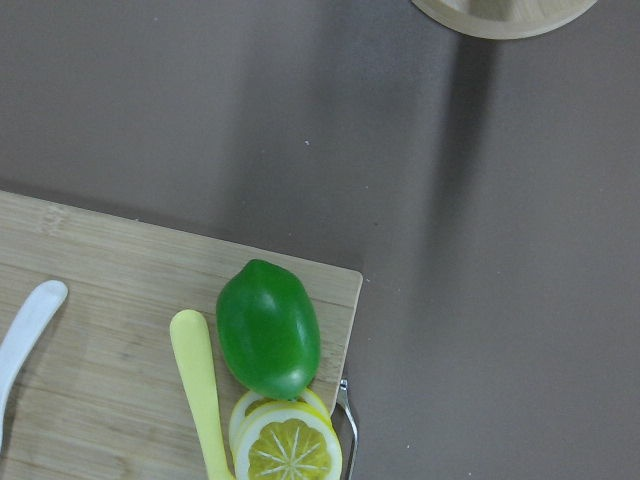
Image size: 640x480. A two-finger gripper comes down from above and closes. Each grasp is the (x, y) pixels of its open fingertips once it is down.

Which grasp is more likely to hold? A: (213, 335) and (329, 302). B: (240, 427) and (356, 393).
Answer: A

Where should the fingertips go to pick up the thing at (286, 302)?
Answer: [[210, 339], [336, 309]]

